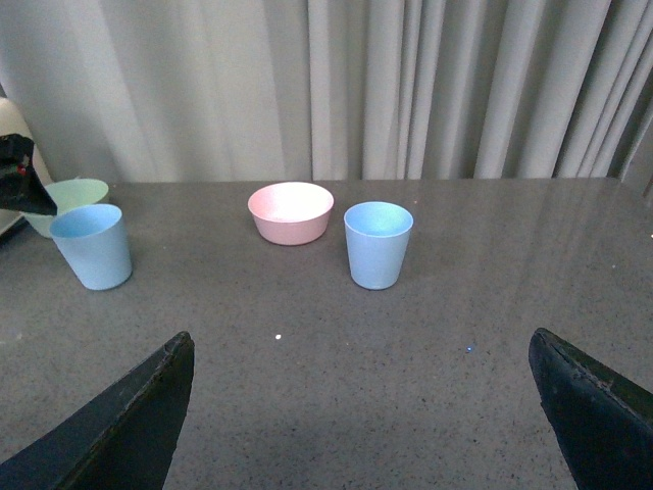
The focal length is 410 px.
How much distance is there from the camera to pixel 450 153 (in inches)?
28.45

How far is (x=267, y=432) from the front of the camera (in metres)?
0.330

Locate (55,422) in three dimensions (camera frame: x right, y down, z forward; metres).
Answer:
(-0.228, 0.145, 0.338)

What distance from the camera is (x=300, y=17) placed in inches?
23.22

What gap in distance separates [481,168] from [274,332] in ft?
1.717

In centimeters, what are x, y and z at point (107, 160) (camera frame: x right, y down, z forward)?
(-39.6, -16.1, 73.0)

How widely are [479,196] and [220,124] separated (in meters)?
0.453

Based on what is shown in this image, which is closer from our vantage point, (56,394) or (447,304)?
(56,394)

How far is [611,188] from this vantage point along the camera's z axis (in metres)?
0.702

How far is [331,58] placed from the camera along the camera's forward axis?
608mm

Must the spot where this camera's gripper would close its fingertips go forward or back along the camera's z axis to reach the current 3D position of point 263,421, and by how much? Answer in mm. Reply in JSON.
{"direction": "forward", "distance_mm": 237}

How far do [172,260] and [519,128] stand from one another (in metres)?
0.613

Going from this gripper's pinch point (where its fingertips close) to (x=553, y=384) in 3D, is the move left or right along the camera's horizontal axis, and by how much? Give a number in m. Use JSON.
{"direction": "right", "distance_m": 0.043}

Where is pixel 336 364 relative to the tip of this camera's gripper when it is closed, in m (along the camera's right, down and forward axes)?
(0.001, 0.087, 0.286)

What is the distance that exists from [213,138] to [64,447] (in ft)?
2.312

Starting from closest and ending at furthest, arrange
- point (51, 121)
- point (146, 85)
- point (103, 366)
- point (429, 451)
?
1. point (429, 451)
2. point (103, 366)
3. point (146, 85)
4. point (51, 121)

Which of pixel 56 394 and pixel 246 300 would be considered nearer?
pixel 56 394

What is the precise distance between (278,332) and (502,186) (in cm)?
50.4

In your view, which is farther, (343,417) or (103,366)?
(103,366)

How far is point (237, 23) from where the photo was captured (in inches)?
23.06

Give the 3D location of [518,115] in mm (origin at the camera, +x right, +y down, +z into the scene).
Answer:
(329, -229, 690)

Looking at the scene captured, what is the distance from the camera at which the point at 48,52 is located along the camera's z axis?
618 mm

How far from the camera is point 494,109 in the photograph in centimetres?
67.7

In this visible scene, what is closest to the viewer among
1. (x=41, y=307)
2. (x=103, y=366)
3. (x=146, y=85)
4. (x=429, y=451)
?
(x=429, y=451)

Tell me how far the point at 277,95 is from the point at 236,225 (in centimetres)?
22.0

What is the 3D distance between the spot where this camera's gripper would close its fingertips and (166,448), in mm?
49

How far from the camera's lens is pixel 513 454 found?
313 millimetres
